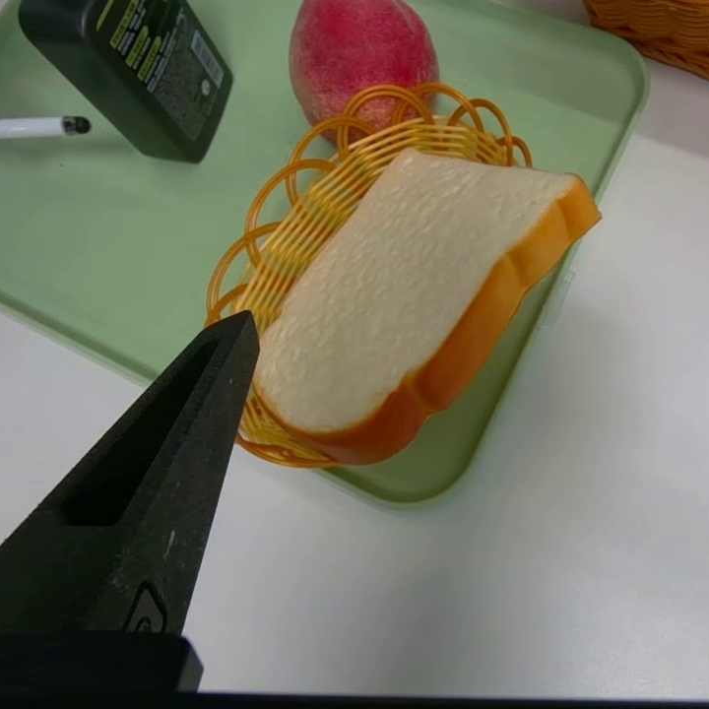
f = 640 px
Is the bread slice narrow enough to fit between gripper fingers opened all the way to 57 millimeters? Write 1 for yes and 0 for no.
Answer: 0
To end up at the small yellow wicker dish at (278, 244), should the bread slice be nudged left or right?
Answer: left
